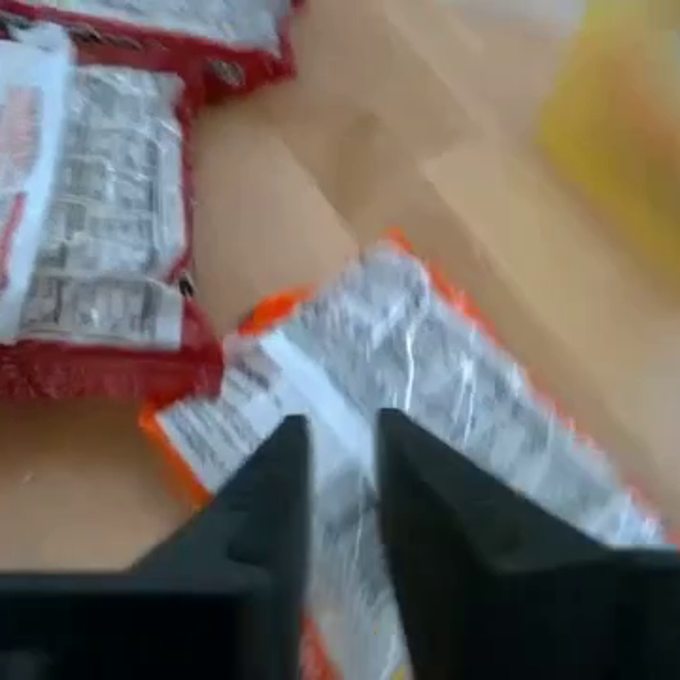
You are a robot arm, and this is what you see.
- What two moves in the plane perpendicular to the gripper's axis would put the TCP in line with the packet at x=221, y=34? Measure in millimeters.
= 34 left; 83 up
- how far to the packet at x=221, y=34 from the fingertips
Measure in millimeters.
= 182
